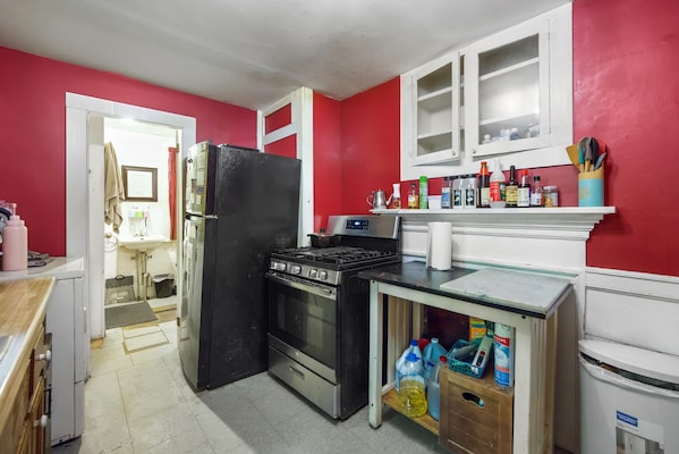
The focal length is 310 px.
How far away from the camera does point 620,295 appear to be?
4.64 feet

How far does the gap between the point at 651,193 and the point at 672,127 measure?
28 cm

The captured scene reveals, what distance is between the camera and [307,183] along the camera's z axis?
2.65 m

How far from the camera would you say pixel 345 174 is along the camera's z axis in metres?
2.86

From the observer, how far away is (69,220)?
2295 millimetres

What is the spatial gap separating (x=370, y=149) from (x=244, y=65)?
3.70ft

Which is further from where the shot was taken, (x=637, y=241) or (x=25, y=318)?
(x=637, y=241)

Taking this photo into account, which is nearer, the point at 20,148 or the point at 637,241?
the point at 637,241

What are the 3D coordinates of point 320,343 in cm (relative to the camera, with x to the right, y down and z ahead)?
(-11, 69, 188)

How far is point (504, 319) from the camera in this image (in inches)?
47.7

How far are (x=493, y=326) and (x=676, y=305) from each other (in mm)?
725

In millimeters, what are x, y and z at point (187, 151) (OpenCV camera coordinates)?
(-1283, -643, 2668)

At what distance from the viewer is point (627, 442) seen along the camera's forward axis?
3.94 ft

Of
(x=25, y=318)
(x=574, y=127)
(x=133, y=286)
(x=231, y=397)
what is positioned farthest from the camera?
(x=133, y=286)

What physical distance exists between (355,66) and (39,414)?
241 cm

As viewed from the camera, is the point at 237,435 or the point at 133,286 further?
the point at 133,286

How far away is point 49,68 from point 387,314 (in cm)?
282

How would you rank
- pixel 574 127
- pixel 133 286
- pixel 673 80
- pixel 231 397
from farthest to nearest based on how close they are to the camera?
pixel 133 286, pixel 231 397, pixel 574 127, pixel 673 80

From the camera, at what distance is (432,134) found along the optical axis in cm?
212

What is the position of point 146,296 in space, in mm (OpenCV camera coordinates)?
(-2516, 905, 4182)

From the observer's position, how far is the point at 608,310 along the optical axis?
4.75ft

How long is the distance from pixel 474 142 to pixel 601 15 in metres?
0.79

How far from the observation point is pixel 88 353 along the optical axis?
234 cm
